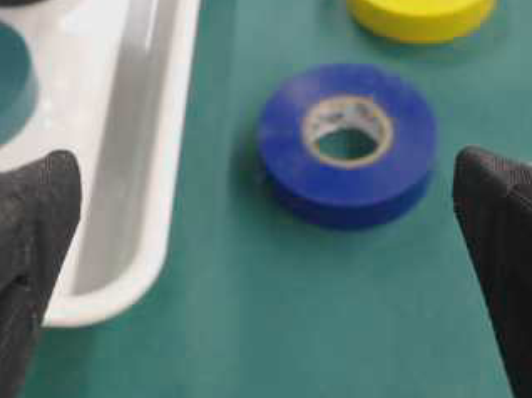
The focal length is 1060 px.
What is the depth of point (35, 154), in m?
0.463
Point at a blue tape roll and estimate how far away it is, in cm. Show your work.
Pixel: (360, 193)
Edges: (258, 146), (435, 146)
Span in the image = 435 - 258 = 177 px
Actual span ~ 7.3 cm
Depth = focal length * actual span / span in the image = 1060 * 7.3 / 177 = 43.7 cm
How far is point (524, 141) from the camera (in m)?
0.457
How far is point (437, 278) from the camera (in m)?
0.418
